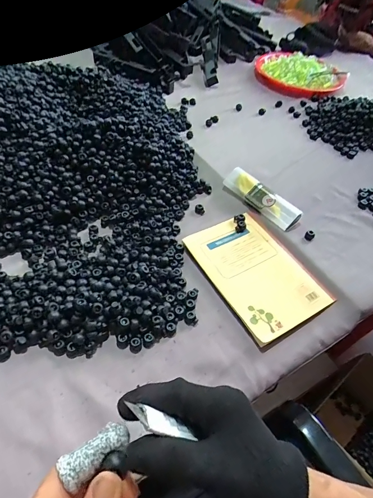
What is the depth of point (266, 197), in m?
0.56
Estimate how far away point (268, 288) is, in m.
0.49
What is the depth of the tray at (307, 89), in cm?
93.3
